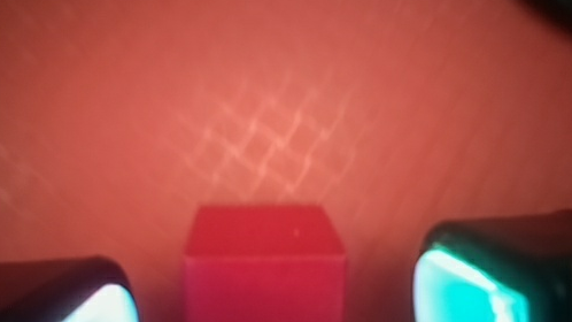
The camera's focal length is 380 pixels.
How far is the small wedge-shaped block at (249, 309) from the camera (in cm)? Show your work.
Real size ≈ 2.8 cm
Opposite edges: (184, 309), (342, 309)
Size in the image = 342 − 184 = 158 px
Depth = focal length × real size ÷ size in the image = 380 × 2.8 ÷ 158 = 6.7 cm
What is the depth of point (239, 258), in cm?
6.5
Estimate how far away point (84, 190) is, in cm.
9.2
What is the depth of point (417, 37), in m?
0.109
